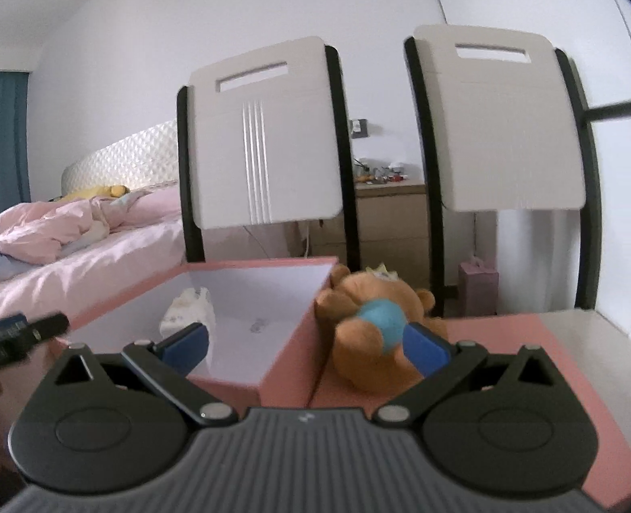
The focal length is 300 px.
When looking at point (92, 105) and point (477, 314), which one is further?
point (92, 105)

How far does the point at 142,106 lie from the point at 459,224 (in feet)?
6.029

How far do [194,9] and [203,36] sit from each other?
253mm

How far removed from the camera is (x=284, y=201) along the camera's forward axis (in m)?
0.497

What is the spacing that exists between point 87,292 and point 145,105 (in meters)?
1.563

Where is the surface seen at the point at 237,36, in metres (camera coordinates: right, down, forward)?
(-0.389, -1.134, 1.208)

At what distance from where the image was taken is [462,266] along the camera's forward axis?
3.547 ft

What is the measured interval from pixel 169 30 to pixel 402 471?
6.662 ft

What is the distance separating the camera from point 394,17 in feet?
3.425

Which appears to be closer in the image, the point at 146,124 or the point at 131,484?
the point at 131,484

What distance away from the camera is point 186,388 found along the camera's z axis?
2.53 inches

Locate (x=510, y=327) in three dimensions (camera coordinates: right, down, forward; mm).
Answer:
(264, 96, 338)

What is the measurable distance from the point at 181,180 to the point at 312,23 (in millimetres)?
1164

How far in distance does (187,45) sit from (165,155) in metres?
0.674

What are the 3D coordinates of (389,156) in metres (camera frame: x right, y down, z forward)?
(0.325, -0.436, 1.240)

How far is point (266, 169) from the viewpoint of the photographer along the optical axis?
495 mm

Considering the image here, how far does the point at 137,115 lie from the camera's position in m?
1.423

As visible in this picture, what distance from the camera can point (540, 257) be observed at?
63.3cm

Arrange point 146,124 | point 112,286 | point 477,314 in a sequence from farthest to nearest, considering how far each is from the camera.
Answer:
point 146,124
point 477,314
point 112,286

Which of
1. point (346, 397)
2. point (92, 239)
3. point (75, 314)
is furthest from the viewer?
point (92, 239)

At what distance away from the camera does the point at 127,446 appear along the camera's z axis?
0.039 m

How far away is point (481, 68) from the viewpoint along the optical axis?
37.1 cm

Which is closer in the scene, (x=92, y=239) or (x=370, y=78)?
(x=92, y=239)
